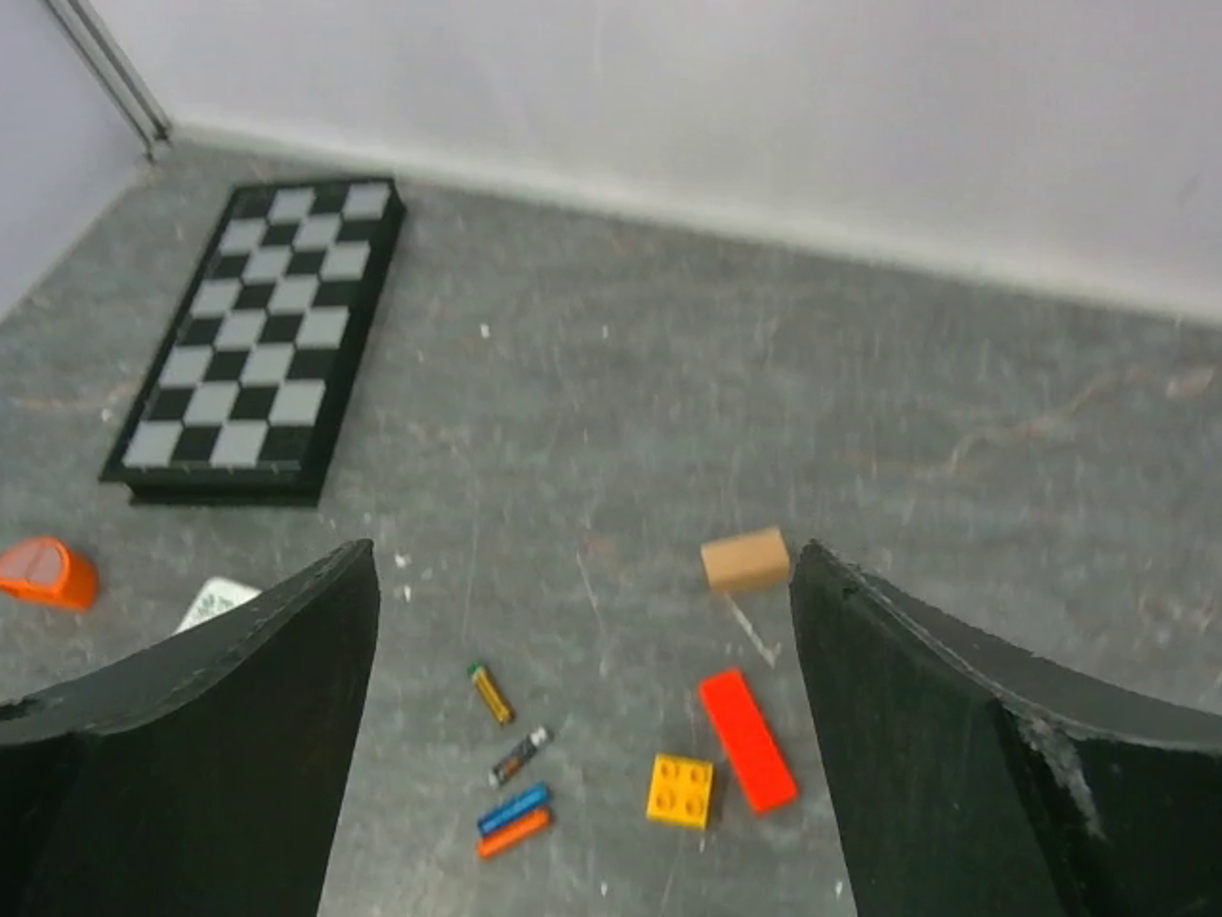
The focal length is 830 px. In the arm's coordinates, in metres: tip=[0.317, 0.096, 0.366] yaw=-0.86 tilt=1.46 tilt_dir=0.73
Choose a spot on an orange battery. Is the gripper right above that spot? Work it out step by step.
Orange battery: at (539, 816)
Going straight down, the gripper lands at: (689, 843)
Offset right in the image ≈ -0.083 m
Offset up in the image ≈ 0.014 m
Image right, in the arm's axes = (cos(yaw), sin(yaw)) = (cos(-0.86), sin(-0.86)) = (0.652, -0.758)
Image up, in the arm's axes = (-sin(yaw), cos(yaw)) = (0.758, 0.652)
Move = offset right × image right + offset up × image up = -0.083 × (0.652, -0.758) + 0.014 × (0.758, 0.652) = (-0.044, 0.072) m
New position = tip + move = (0.317, 0.096) + (-0.044, 0.072) = (0.273, 0.168) m
Distance to move = √((-0.044)² + 0.072²) = 0.084 m
Lined up (within 0.02 m)? 0.084 ≥ 0.02, so no
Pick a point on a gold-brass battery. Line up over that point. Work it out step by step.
Gold-brass battery: at (482, 679)
Going straight down, the gripper lands at: (689, 843)
Offset right in the image ≈ -0.120 m
Offset up in the image ≈ 0.093 m
Image right, in the arm's axes = (cos(yaw), sin(yaw)) = (cos(-0.86), sin(-0.86)) = (0.652, -0.758)
Image up, in the arm's axes = (-sin(yaw), cos(yaw)) = (0.758, 0.652)
Move = offset right × image right + offset up × image up = -0.120 × (0.652, -0.758) + 0.093 × (0.758, 0.652) = (-0.008, 0.152) m
New position = tip + move = (0.317, 0.096) + (-0.008, 0.152) = (0.309, 0.248) m
Distance to move = √((-0.008)² + 0.152²) = 0.152 m
Lined up before the move (within 0.02 m)? 0.152 ≥ 0.02, so no
